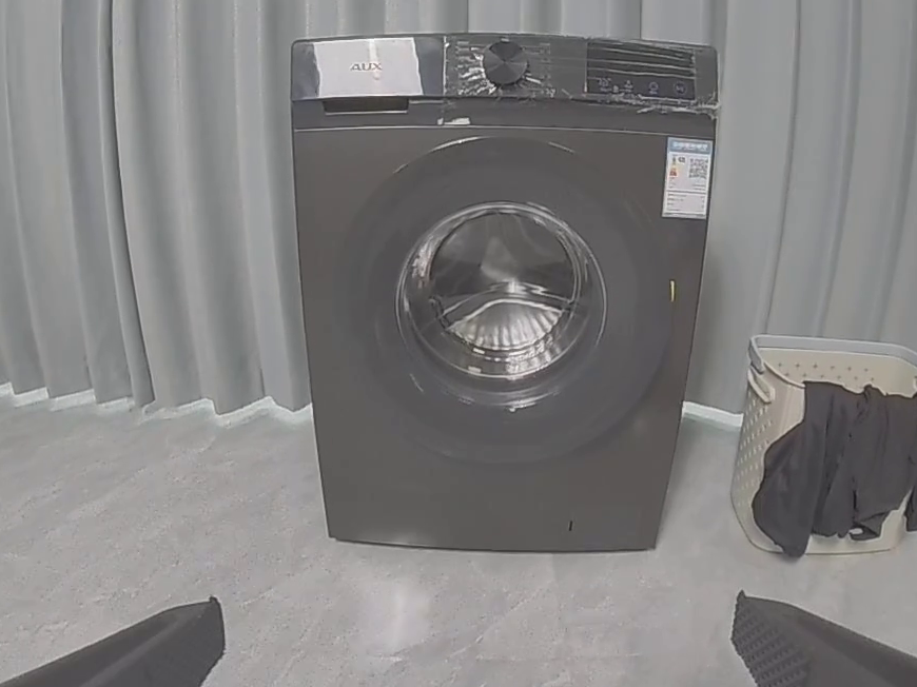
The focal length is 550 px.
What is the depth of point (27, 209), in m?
1.244
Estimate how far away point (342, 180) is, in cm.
74.0
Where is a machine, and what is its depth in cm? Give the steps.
Location: (499, 195)
Edges: (301, 287), (698, 296)
Apparent span = sqrt((698 - 301)^2 + (296 - 287)^2) = 397 px
Real span ≈ 58.5 cm
Distance from the camera = focal length * real span / apparent span = 550 * 58.5 / 397 = 81.0 cm
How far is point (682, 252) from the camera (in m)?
0.747
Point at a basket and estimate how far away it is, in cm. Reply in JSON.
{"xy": [857, 369], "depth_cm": 99.2}
